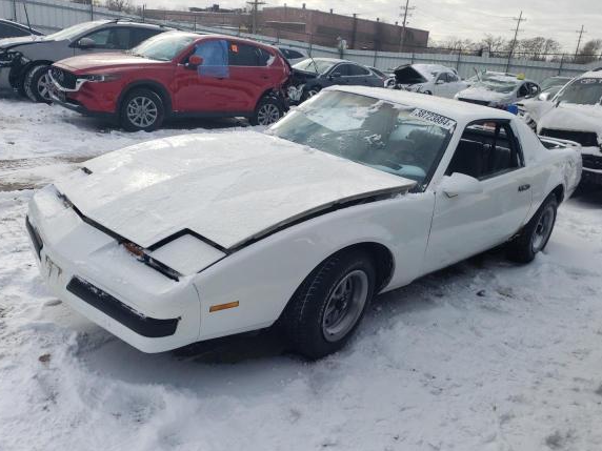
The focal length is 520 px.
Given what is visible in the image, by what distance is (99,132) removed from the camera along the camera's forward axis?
27.3ft

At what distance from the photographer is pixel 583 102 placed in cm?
841

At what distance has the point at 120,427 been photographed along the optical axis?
2296 millimetres

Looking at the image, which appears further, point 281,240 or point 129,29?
point 129,29

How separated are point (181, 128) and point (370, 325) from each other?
700cm

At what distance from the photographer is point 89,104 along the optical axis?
8.06 meters

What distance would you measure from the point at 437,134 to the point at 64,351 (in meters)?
2.72

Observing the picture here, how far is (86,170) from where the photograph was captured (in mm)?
3349

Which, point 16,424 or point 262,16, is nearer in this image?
point 16,424

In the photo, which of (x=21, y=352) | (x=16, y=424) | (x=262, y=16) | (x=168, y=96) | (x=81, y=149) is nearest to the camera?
(x=16, y=424)

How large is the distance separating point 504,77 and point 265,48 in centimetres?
993

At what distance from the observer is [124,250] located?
8.38 ft

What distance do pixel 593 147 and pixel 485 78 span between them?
10434 millimetres

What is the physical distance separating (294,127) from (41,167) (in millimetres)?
3751

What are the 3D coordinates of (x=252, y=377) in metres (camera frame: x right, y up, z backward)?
(-0.26, -0.82, -2.76)

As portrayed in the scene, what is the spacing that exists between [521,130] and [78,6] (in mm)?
23738

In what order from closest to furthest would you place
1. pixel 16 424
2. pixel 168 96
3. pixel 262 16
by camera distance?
pixel 16 424
pixel 168 96
pixel 262 16

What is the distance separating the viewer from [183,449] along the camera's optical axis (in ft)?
7.24

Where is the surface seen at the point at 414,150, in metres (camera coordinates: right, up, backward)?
(0.78, 0.52, -3.59)

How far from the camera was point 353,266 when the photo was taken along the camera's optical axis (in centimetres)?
287

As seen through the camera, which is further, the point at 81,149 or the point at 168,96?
the point at 168,96

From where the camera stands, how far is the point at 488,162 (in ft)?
13.5

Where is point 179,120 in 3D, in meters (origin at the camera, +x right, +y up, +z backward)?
(-2.39, 2.07, -10.23)
